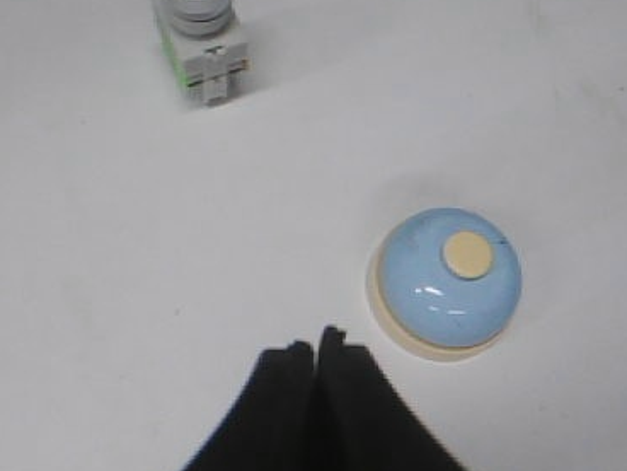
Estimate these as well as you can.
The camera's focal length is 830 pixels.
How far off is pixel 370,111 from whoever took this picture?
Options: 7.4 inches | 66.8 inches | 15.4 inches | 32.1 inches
15.4 inches
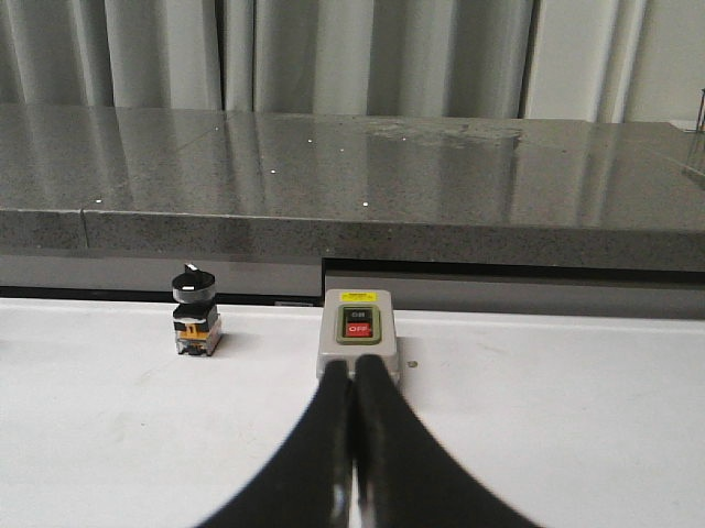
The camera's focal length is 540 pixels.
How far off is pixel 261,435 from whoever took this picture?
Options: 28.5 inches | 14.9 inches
14.9 inches
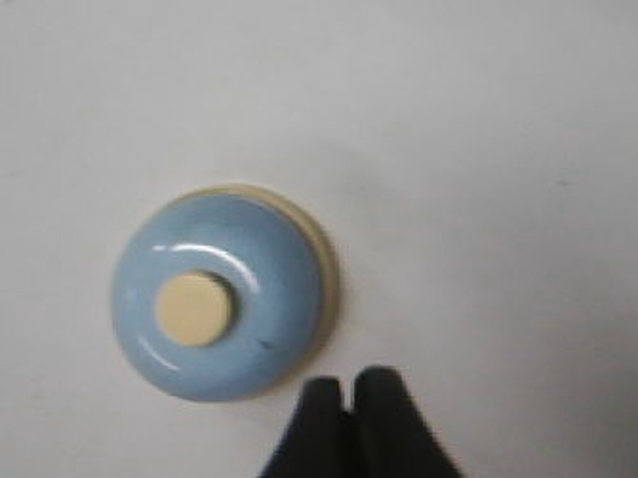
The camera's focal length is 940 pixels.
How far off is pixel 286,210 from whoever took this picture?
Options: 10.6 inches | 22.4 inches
10.6 inches
